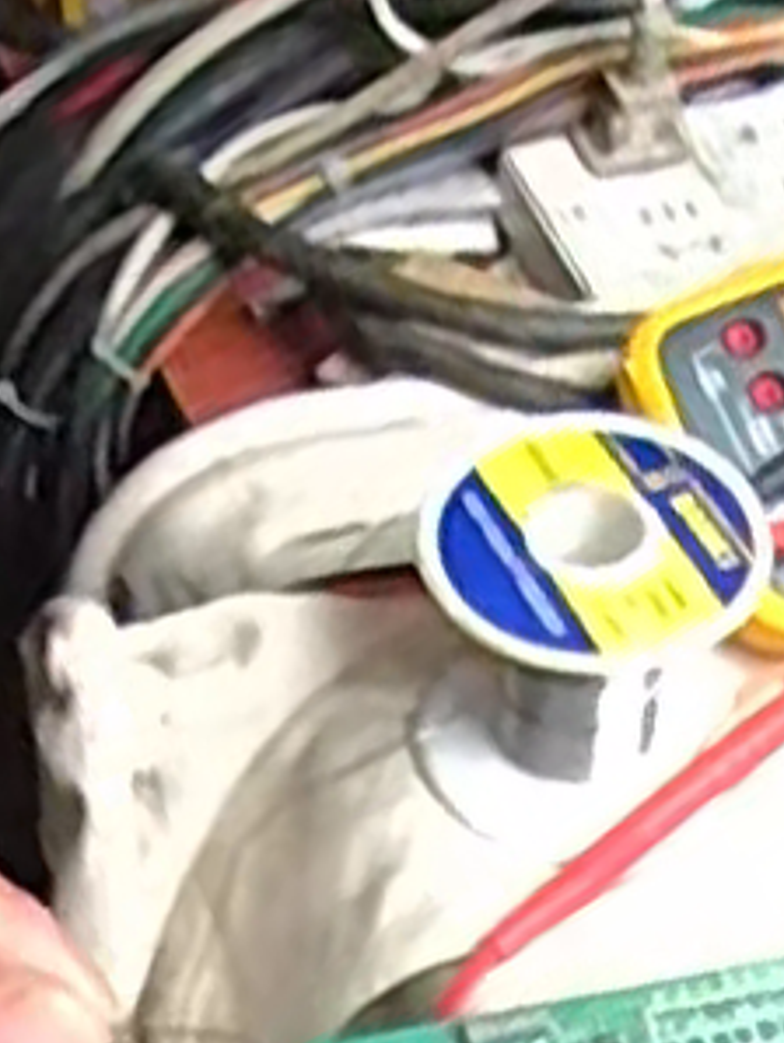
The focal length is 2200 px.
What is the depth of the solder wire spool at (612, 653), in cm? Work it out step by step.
Endpoints: (561, 415), (561, 841)
True size ~ 8.5 cm
Apparent size = 841 - 415 = 426 px
Depth = focal length * true size / apparent size = 2200 * 8.5 / 426 = 43.9 cm
